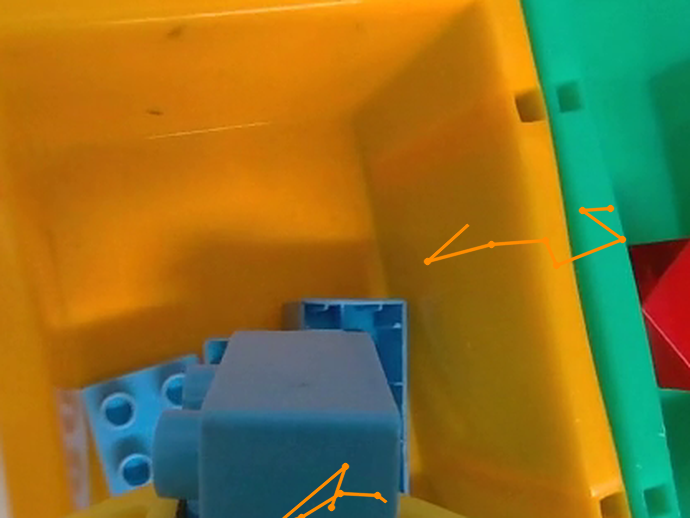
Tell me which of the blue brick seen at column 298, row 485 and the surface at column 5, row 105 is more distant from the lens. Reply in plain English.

As for the blue brick seen at column 298, row 485 and the surface at column 5, row 105, the farther away is the surface at column 5, row 105.

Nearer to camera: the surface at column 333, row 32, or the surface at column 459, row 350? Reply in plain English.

In the comparison between the surface at column 333, row 32 and the surface at column 459, row 350, the closer to the camera is the surface at column 333, row 32.

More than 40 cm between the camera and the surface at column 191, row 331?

No.

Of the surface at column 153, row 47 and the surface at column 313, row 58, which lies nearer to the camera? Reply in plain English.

Of the surface at column 313, row 58 and the surface at column 153, row 47, the one nearer the lens is the surface at column 153, row 47.

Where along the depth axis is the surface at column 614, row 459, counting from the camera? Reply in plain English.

From where the picture was taken, the surface at column 614, row 459 is about 14.4 cm away.

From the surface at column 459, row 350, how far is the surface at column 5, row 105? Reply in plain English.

The surface at column 5, row 105 lies at a distance from the surface at column 459, row 350 of about 12.5 cm.

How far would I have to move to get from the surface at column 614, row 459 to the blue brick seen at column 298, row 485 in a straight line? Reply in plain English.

The blue brick seen at column 298, row 485 lies at a distance from the surface at column 614, row 459 of about 10.7 cm.

